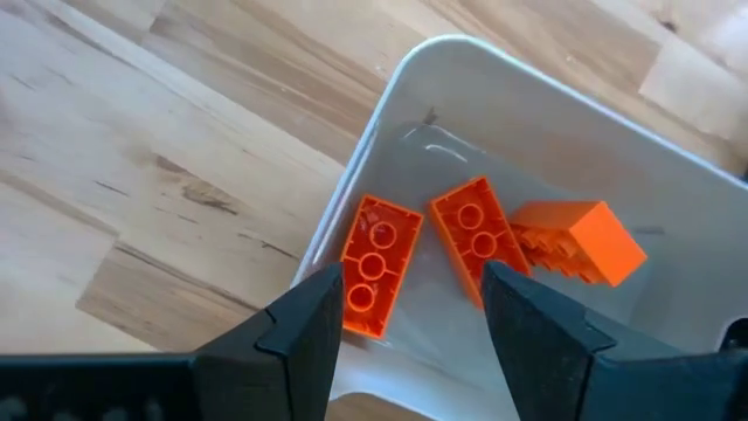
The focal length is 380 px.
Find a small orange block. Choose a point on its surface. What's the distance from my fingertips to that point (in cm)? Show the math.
Where the fingertips would meet: pixel (418, 277), depth: about 10.9 cm
Small orange block: pixel (573, 235), depth: about 15.3 cm
Forward = object depth - fingertip depth = 15.3 - 10.9 = 4.4 cm
Right of the fingertips: about 6.7 cm
Down from the fingertips: about -0.9 cm
Total distance = sqrt(forward^2 + right^2 + down^2) = sqrt(4.4^2 + 6.7^2 + (-0.9)^2) = 8.1 cm
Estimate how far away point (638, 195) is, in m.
0.192
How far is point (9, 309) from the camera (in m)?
0.190
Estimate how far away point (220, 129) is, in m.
0.203
